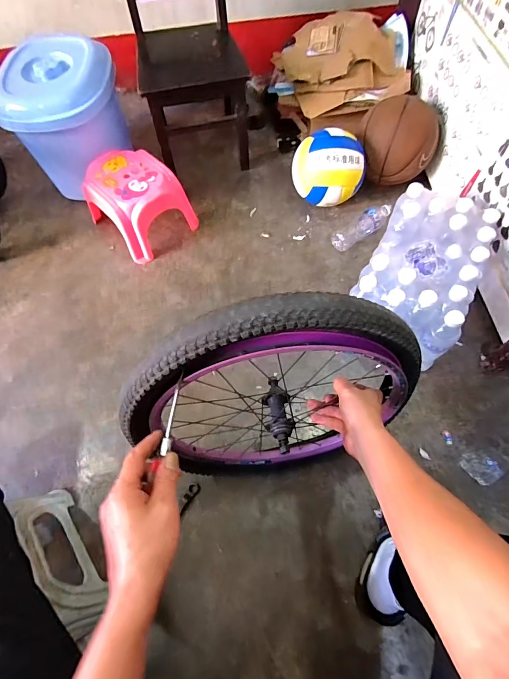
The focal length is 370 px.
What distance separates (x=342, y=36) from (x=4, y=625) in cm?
159.3

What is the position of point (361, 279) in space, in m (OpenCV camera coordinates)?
(0.231, -0.129, 0.798)

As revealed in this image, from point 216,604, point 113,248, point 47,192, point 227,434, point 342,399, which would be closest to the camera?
point 342,399

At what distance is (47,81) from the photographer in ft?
3.24

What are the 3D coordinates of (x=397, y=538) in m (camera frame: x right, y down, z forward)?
(0.140, 0.194, 0.361)

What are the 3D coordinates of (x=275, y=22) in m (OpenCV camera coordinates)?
(0.074, -1.127, 1.318)

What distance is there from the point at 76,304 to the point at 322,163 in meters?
0.78

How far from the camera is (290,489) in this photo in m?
0.81

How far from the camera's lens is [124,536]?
1.134 ft

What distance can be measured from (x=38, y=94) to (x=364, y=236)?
96.6 centimetres

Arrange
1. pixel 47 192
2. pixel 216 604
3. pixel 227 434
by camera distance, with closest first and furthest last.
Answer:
pixel 216 604, pixel 227 434, pixel 47 192

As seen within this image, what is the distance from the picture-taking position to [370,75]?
1124mm

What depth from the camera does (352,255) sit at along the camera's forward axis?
1077mm

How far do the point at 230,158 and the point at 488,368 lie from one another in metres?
1.03

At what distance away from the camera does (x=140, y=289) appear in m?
1.06

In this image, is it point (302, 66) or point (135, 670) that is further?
point (302, 66)

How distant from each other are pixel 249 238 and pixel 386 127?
47.9 centimetres

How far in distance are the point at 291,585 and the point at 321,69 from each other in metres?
1.38

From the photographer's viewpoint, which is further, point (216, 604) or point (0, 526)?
point (216, 604)

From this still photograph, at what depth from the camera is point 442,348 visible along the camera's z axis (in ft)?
2.58

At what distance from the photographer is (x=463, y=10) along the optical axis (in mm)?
924

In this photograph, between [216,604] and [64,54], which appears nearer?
[216,604]

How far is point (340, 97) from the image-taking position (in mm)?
1156
